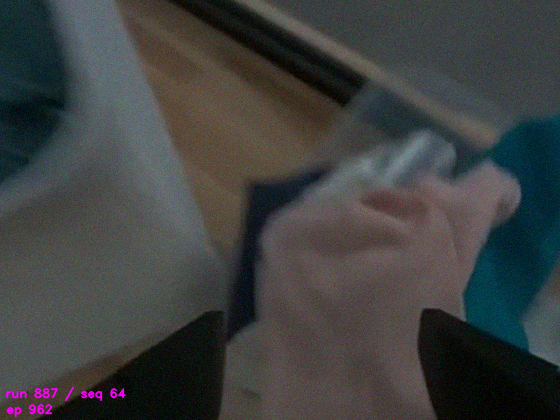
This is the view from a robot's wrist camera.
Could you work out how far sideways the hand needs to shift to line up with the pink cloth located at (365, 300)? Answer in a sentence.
With respect to the gripper tips, the lateral displacement of the pink cloth located at (365, 300) is 0.017 m right.
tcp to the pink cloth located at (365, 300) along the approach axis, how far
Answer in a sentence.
The forward distance from the fingertips along the gripper's axis to the pink cloth located at (365, 300) is 0.062 m.
